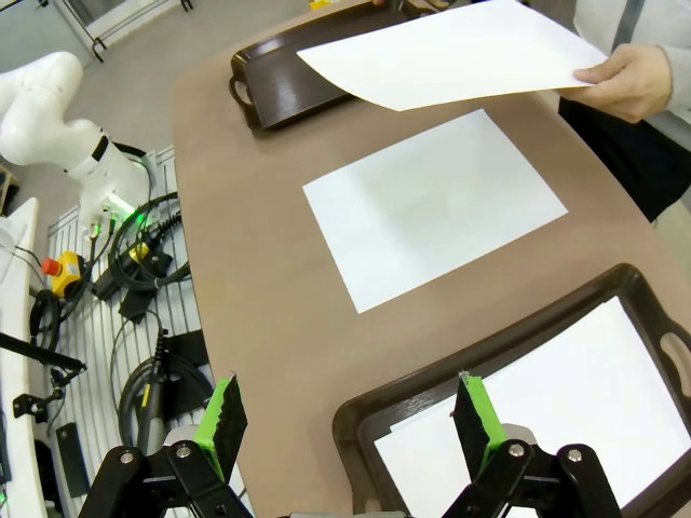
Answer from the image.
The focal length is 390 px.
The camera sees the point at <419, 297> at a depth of 0.438 m.
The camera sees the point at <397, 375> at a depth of 0.406 m.
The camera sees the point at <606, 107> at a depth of 0.309 m.
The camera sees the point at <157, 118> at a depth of 2.222 m.
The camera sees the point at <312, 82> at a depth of 0.635 m.
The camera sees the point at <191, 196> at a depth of 0.584 m.
